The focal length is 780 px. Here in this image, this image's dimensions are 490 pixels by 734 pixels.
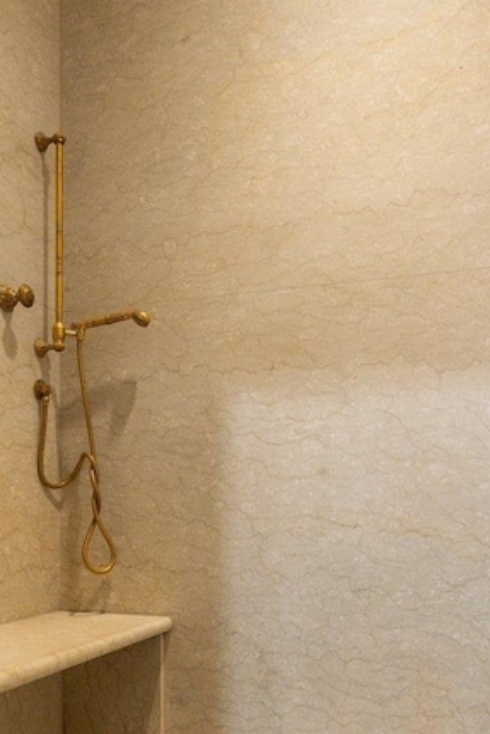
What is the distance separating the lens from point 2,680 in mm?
1437

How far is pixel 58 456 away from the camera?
2432 millimetres

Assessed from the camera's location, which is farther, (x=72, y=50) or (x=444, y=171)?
(x=72, y=50)

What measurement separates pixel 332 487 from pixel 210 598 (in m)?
0.49

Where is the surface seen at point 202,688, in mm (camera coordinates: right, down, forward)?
(-126, 952, 2173)

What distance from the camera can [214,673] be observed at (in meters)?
2.17

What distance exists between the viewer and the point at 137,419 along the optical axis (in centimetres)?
238

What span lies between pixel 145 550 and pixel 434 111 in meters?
1.45

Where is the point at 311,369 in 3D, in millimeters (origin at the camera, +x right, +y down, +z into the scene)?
(184, 21, 2226)

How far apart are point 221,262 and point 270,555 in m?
0.87

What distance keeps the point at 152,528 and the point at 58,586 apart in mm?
379

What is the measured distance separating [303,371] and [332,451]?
24 cm

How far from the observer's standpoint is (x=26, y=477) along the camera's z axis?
229 cm

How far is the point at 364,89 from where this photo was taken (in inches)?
91.1

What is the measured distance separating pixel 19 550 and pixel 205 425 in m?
0.66

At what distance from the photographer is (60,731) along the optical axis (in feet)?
7.44

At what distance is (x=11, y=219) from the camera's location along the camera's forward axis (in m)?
2.33

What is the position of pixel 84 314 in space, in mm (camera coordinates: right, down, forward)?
(-500, -145, 2481)

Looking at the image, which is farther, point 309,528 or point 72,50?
point 72,50

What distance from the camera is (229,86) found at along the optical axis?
245 cm
